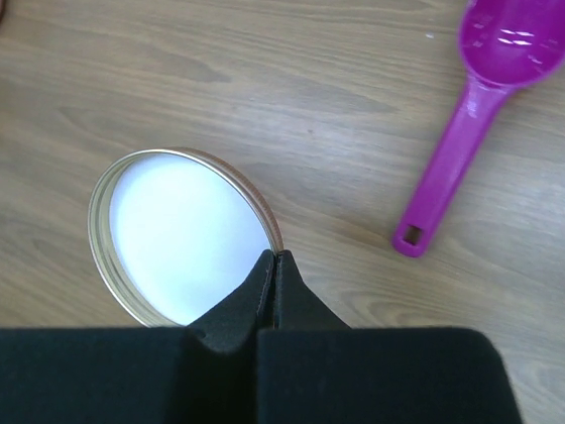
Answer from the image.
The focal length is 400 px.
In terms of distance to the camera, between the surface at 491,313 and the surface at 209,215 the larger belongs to the surface at 491,313.
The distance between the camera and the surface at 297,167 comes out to 29.9 centimeters.
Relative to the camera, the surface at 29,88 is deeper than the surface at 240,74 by 9.6 centimeters.
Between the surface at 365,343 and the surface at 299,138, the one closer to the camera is the surface at 365,343.
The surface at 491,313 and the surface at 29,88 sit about 47.2 centimeters from each other.
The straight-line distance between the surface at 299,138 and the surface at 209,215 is 15.9 centimeters.
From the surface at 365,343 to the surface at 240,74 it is 31.2 centimeters.
